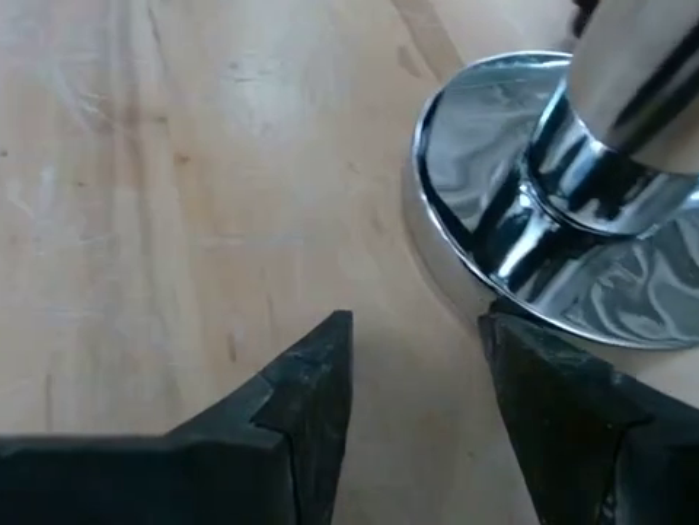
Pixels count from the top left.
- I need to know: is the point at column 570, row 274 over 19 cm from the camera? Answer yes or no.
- No.
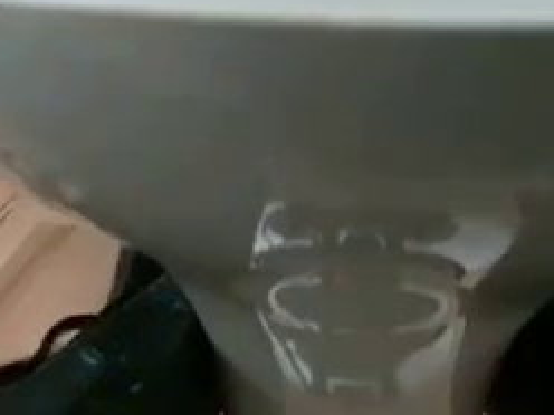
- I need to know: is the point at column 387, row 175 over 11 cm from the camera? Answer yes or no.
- No.
